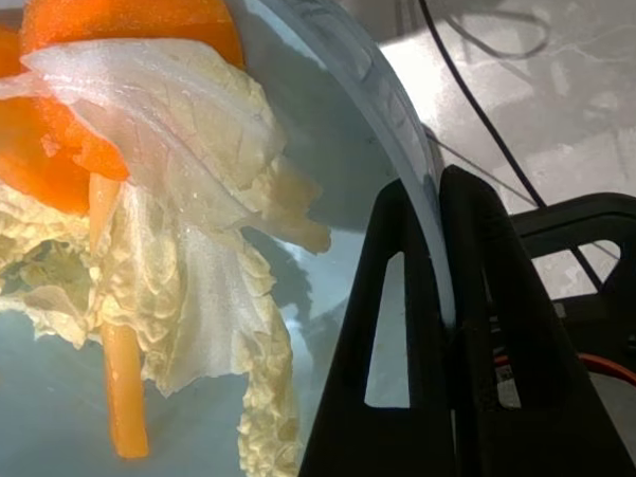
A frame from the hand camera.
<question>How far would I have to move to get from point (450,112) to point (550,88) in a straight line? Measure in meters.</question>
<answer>0.103 m.</answer>
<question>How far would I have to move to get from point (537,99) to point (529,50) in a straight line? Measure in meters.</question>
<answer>0.052 m.</answer>
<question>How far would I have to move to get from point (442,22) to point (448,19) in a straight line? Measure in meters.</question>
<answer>0.006 m.</answer>
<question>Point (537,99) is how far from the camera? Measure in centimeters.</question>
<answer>66.8 cm.</answer>
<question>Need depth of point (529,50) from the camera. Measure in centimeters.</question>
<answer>64.4 cm.</answer>
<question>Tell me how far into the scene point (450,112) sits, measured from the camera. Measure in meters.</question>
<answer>0.682 m.</answer>
